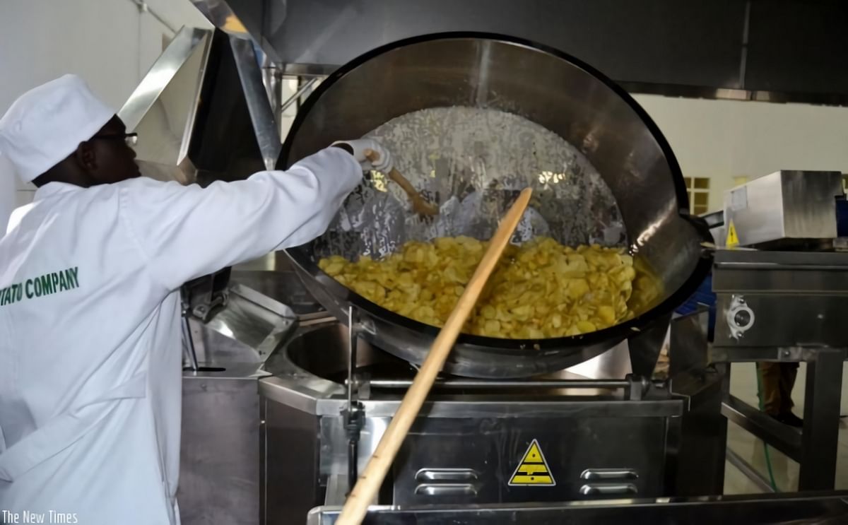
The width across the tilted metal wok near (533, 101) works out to 1.05 m.
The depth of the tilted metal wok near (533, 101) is 1.99 m.
